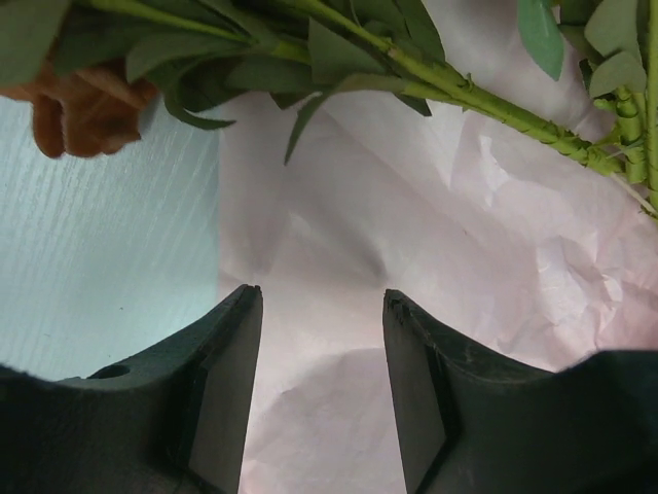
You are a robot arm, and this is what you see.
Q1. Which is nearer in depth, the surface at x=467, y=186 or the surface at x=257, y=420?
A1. The surface at x=467, y=186.

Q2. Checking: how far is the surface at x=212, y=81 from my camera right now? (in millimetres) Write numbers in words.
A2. One hundred nine millimetres.

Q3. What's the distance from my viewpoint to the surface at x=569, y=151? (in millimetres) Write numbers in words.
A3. One hundred fifty millimetres.

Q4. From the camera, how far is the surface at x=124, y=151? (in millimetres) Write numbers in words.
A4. One hundred twenty-nine millimetres.

